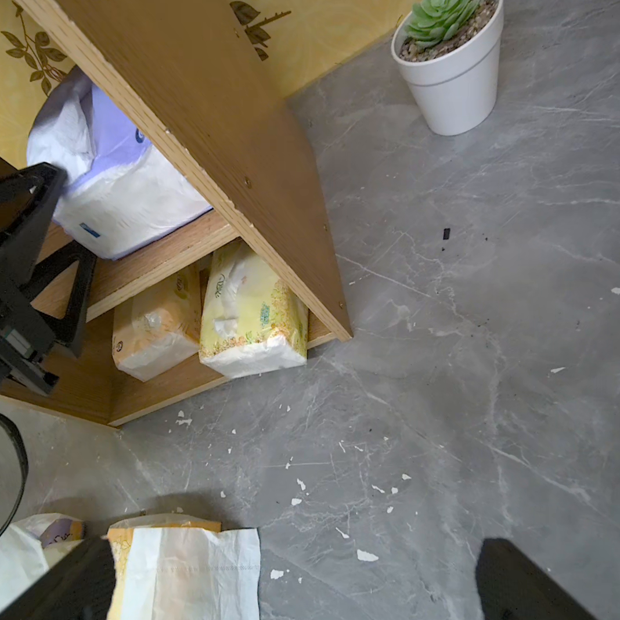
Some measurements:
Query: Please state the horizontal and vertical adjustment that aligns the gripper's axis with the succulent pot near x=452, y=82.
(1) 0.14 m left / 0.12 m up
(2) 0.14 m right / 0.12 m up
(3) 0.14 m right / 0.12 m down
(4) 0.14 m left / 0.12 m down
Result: (2) 0.14 m right / 0.12 m up
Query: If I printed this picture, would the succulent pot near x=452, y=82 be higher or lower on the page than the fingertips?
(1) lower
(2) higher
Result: (2) higher
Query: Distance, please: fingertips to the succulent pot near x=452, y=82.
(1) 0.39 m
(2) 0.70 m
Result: (1) 0.39 m
